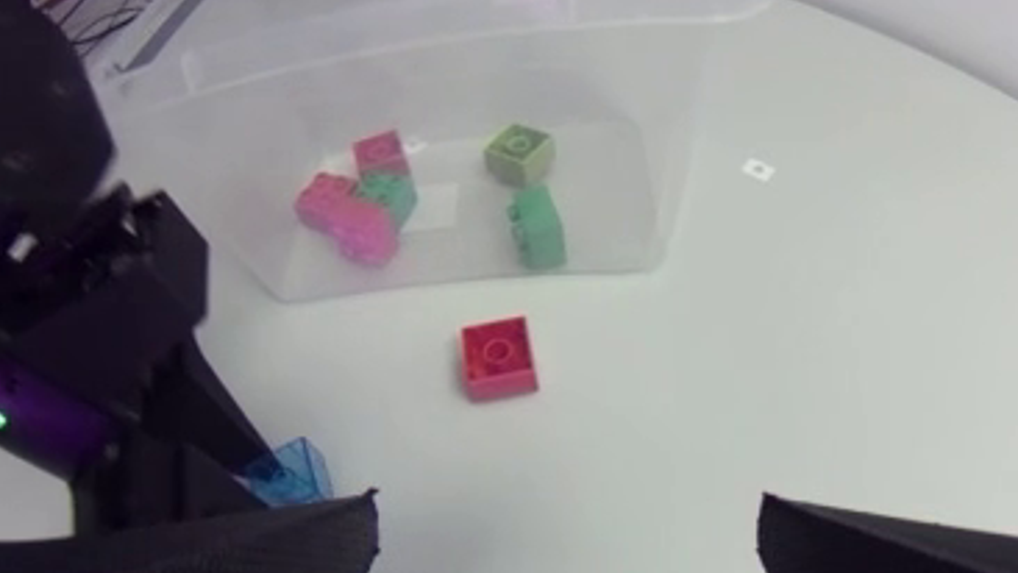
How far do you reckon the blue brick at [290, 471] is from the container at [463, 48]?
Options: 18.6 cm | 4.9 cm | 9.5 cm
18.6 cm
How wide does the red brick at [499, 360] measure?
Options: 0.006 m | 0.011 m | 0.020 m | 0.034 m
0.034 m
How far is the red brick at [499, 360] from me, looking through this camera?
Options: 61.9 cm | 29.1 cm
29.1 cm
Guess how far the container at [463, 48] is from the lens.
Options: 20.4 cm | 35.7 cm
20.4 cm
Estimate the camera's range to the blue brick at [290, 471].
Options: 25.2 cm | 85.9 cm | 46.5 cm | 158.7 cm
25.2 cm
